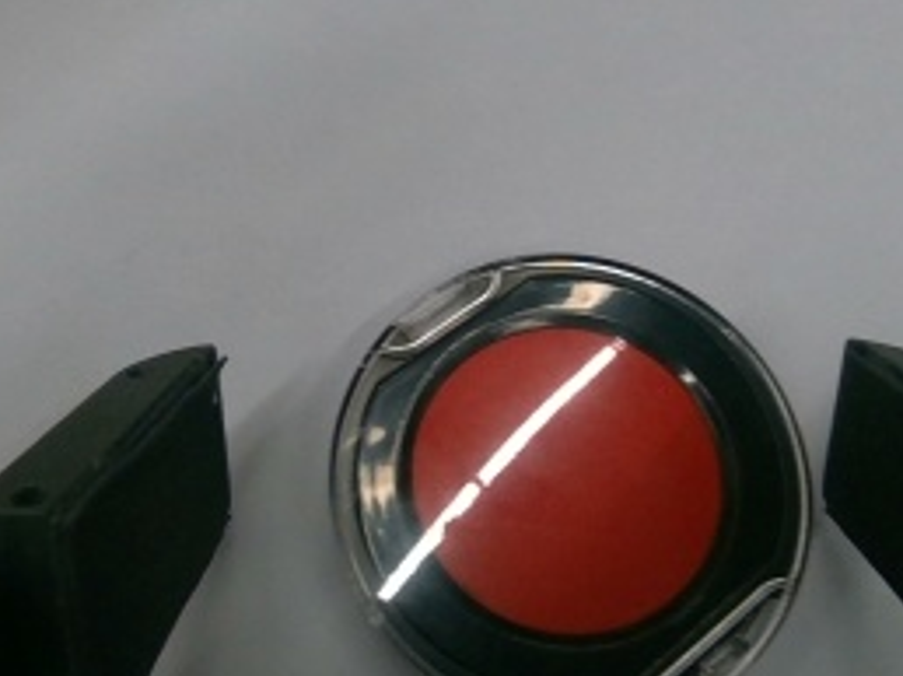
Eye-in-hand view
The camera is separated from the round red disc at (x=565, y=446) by 9.9cm.
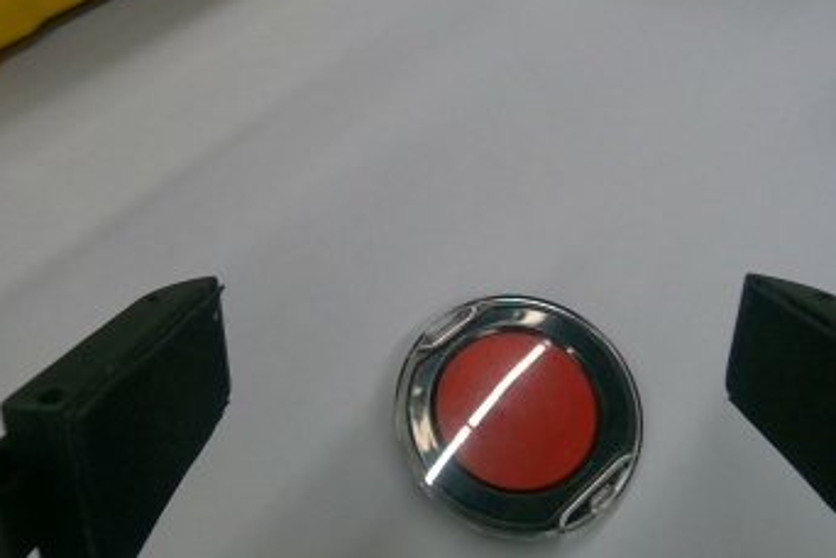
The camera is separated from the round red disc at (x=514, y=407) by 13.2cm.
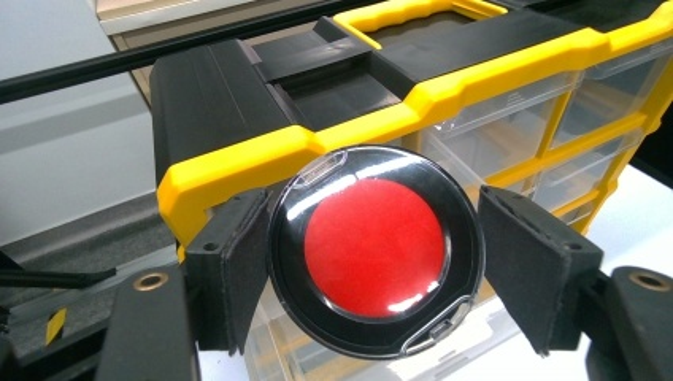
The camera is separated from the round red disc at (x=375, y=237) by 7.9cm.
